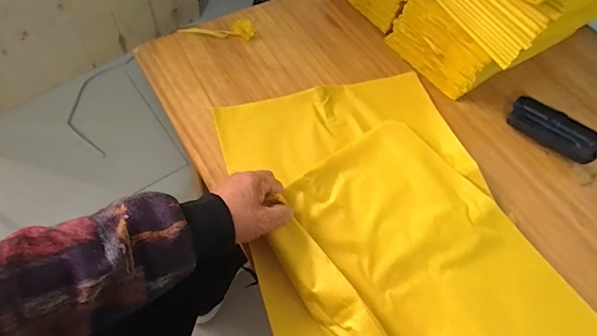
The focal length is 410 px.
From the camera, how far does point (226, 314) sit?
83.4 centimetres

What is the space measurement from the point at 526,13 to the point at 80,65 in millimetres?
1034

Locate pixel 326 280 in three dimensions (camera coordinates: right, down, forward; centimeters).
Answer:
(2.7, 11.0, 40.7)

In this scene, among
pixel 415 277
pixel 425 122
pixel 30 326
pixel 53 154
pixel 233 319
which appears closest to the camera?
pixel 30 326

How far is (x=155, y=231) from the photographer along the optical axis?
33.1 cm

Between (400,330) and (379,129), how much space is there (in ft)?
0.783

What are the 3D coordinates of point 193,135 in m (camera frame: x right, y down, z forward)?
(-0.135, -0.041, 0.514)

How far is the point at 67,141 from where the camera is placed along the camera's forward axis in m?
0.969

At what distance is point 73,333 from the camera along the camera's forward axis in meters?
0.298

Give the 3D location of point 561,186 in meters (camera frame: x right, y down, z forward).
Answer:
(0.328, 0.023, 0.544)

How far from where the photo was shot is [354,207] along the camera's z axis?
474 millimetres

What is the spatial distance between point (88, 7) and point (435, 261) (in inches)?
38.87

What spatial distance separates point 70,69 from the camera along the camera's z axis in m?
1.045

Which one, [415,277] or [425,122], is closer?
[415,277]

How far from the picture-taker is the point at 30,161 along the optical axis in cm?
92.5

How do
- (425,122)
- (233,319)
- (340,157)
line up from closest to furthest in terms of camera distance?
(340,157), (425,122), (233,319)

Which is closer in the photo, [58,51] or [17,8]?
[17,8]

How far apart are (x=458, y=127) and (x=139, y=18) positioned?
0.898 metres

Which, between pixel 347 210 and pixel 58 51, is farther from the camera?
pixel 58 51

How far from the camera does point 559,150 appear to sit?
560mm

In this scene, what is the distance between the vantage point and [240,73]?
22.37 inches

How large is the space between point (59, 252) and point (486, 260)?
41.6cm

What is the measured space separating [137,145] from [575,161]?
2.835ft
